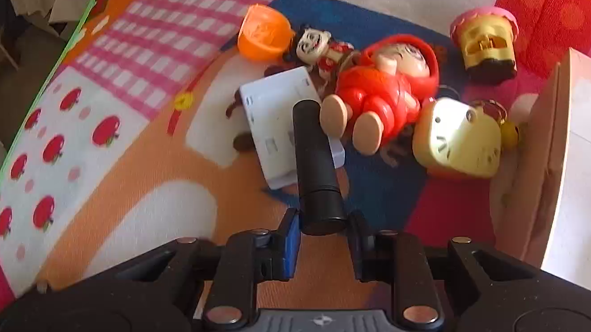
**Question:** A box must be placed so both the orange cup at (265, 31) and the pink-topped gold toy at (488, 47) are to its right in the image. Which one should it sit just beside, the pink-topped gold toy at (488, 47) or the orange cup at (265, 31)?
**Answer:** the orange cup

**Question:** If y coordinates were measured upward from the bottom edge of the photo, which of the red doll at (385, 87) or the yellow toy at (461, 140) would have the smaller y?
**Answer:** the yellow toy

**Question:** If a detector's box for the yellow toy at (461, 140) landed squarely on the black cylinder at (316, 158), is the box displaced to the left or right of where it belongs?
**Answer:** left

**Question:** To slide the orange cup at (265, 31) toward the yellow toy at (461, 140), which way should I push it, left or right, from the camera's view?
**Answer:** right

